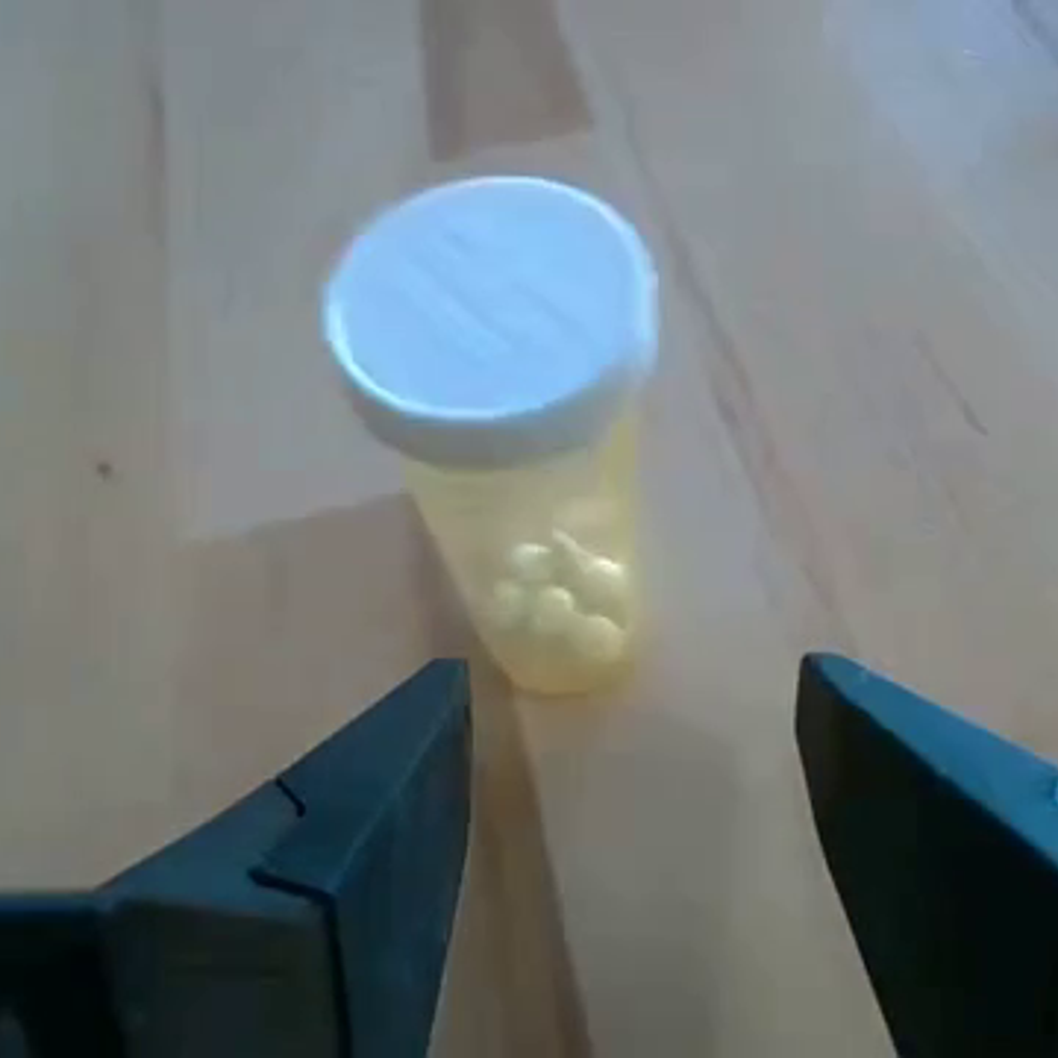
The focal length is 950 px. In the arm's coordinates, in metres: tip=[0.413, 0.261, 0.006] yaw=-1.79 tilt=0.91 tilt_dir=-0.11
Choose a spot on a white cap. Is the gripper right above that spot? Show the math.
White cap: pixel (492, 292)
Going straight down, the gripper lands at: (650, 690)
Error right in the picture ≈ -0.009 m
Error up in the picture ≈ 0.014 m
Picture right, in the arm's axes = (cos(yaw), sin(yaw)) = (cos(-1.79), sin(-1.79)) = (-0.217, -0.976)
Picture up, in the arm's axes = (-sin(yaw), cos(yaw)) = (0.976, -0.217)
Move = error right × picture right + error up × picture up = -0.009 × (-0.217, -0.976) + 0.014 × (0.976, -0.217) = (0.016, 0.006) m
Goal = tip + move = (0.413, 0.261) + (0.016, 0.006) = (0.429, 0.267) m
Length of the move = √(0.016² + 0.006²) = 0.017 m
Lined up (within 0.02 m)? 0.017 < 0.02, so yes
